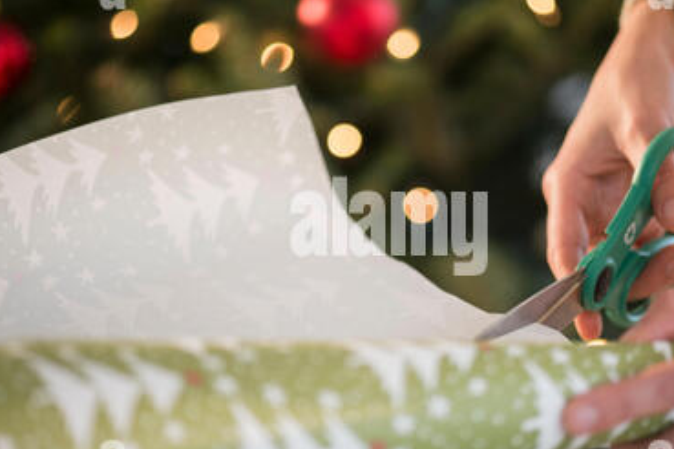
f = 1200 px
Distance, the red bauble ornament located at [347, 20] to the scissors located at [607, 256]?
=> Estimated: 37.6 centimetres.
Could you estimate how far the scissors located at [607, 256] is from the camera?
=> Maybe 55.0 centimetres.
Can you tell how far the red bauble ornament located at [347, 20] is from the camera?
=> Looks like 86.1 centimetres.
